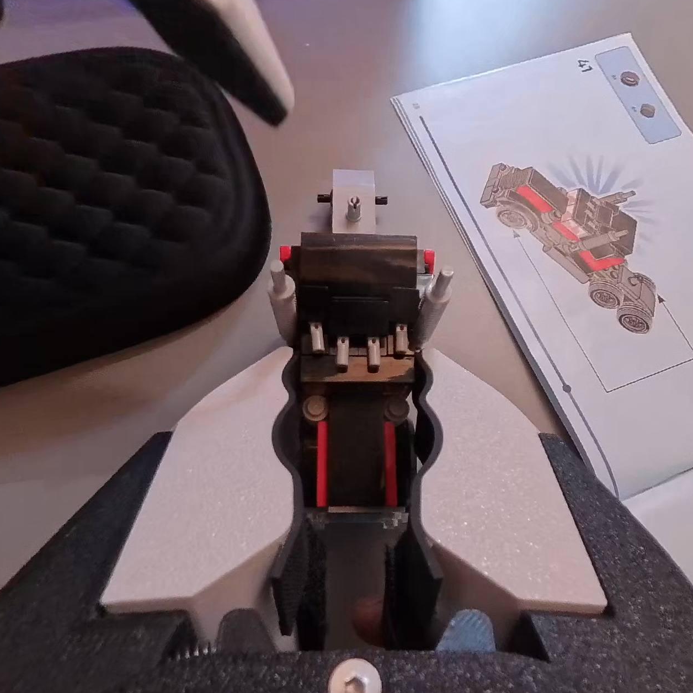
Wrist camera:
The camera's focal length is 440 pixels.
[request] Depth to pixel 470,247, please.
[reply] about 18.8 centimetres
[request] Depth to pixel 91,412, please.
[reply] about 16.0 centimetres
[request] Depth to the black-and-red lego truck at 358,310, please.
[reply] about 12.0 centimetres
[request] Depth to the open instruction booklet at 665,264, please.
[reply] about 18.7 centimetres
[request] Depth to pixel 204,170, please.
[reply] about 17.5 centimetres
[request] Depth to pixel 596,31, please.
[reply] about 23.5 centimetres
